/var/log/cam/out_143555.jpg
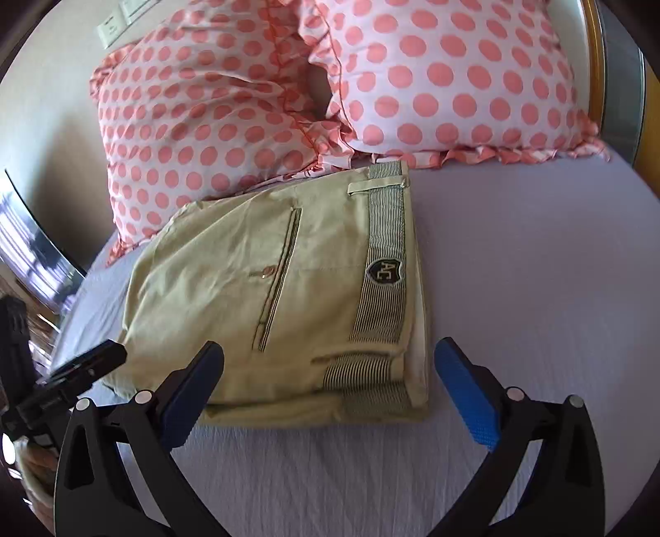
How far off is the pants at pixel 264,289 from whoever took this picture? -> It's 18.3cm away.
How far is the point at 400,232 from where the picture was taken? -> Depth: 17.3cm.
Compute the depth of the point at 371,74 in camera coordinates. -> The point at 371,74 sits about 22.4cm away.
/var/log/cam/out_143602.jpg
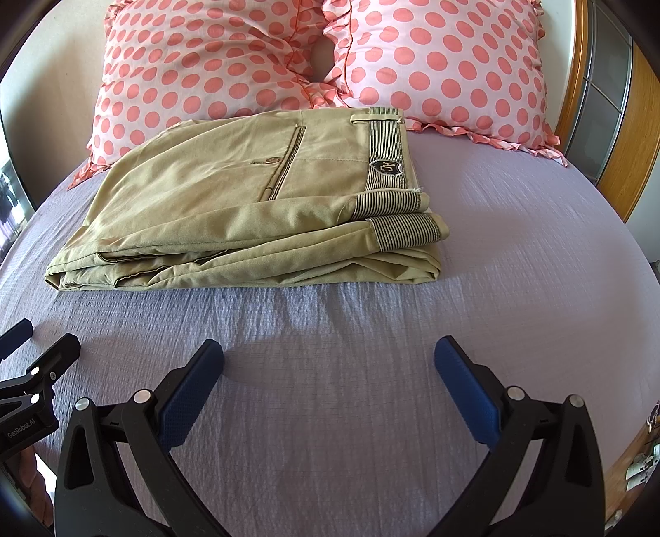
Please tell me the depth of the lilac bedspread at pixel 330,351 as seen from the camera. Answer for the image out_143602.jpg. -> 11.2cm from the camera.
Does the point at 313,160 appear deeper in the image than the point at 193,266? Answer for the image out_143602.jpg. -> yes
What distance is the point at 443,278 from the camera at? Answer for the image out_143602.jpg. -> Roughly 13.8cm from the viewpoint.
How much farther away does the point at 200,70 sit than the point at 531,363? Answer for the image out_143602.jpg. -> The gap is 15.5cm.
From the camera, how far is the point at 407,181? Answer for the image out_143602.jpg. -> It's roughly 16.7cm from the lens.
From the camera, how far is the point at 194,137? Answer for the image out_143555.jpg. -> 29.6cm.
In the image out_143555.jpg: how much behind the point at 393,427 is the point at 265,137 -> by 18.6cm
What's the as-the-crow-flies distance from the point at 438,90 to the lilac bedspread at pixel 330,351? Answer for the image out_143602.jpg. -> It comes to 33.8cm.
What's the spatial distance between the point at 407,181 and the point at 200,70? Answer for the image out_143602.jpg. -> I get 35.1cm.
